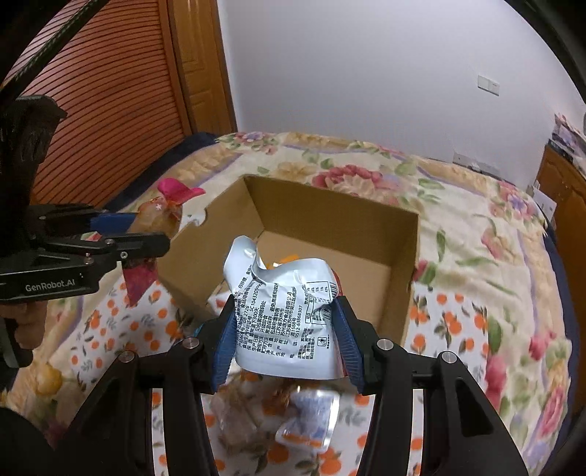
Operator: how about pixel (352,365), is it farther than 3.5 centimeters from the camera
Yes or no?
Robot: yes
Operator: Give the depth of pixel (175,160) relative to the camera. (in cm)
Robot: around 69.7 centimeters
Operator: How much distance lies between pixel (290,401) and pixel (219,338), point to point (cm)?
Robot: around 21.2 centimeters
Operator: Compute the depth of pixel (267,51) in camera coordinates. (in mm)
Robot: around 1239 millimeters
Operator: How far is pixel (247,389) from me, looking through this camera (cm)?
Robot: around 25.4 centimeters
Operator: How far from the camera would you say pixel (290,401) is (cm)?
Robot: around 22.6 centimeters
